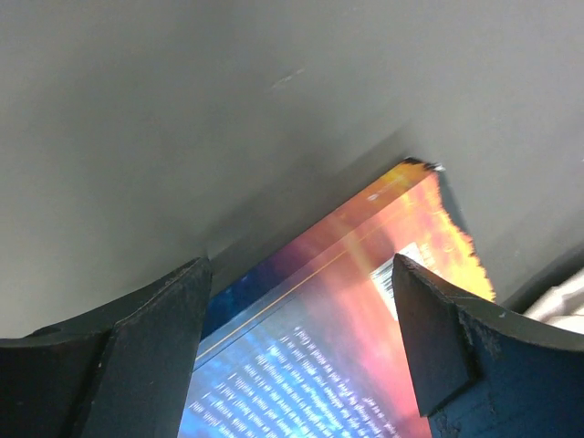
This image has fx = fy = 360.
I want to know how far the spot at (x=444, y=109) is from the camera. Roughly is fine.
The spot at (x=444, y=109) appears at a camera distance of 6 in.

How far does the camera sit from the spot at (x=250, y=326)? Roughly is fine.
The z-distance from the camera to the spot at (x=250, y=326) is 5 in.

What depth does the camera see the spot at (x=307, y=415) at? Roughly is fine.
From the lens, the spot at (x=307, y=415) is about 6 in away.

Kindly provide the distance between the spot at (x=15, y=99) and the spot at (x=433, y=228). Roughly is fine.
The spot at (x=15, y=99) and the spot at (x=433, y=228) are 6 in apart.

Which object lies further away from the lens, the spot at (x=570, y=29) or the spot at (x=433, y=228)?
Depth comparison of the spot at (x=570, y=29) and the spot at (x=433, y=228): the farther is the spot at (x=570, y=29).

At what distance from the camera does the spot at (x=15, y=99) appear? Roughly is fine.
The spot at (x=15, y=99) appears at a camera distance of 4 in.

